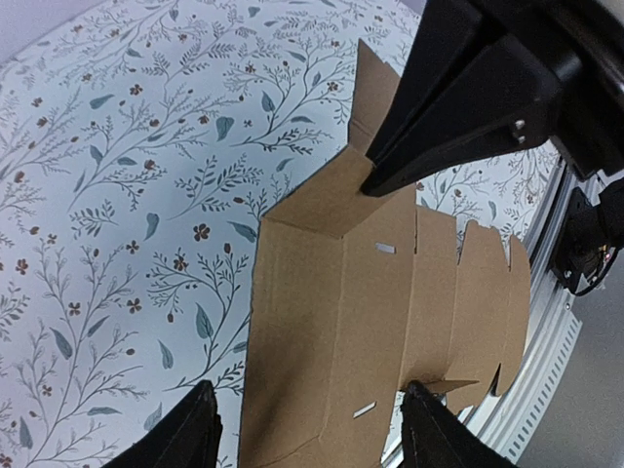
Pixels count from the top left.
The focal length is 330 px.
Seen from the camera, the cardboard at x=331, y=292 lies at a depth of 150 millimeters.
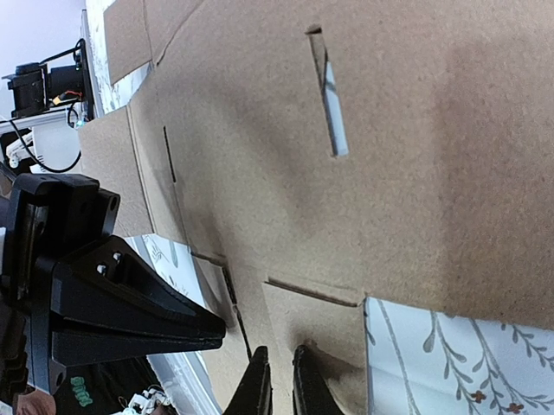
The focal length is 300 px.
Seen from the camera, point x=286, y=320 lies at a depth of 98 millimeters.
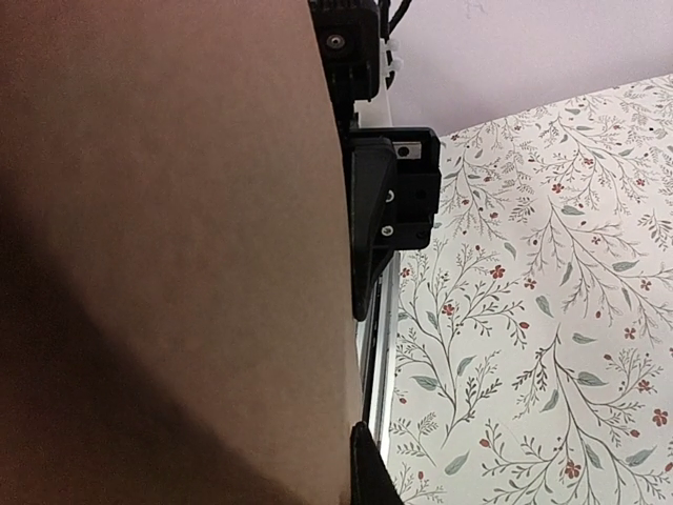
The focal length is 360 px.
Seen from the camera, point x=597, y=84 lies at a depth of 544 millimeters.
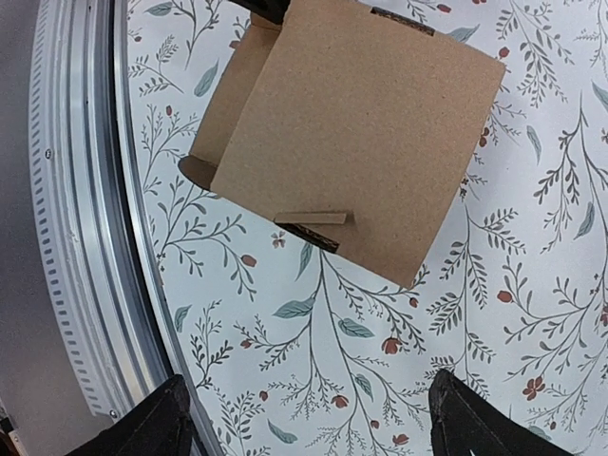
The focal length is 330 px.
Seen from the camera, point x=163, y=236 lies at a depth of 228 millimeters.
